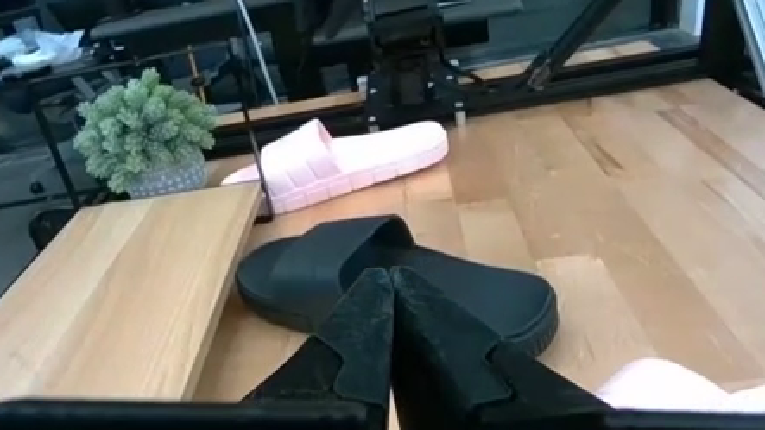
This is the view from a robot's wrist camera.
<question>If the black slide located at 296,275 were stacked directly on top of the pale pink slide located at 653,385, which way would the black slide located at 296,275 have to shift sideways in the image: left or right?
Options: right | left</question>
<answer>right</answer>
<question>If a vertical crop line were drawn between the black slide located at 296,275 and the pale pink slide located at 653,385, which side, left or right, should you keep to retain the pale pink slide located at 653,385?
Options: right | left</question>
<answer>right</answer>
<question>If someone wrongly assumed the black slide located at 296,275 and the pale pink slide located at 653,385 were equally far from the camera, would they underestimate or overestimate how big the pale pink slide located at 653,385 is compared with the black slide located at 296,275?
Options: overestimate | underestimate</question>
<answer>overestimate</answer>
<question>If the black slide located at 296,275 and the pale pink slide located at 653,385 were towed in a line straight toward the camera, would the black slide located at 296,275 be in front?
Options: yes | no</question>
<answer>no</answer>
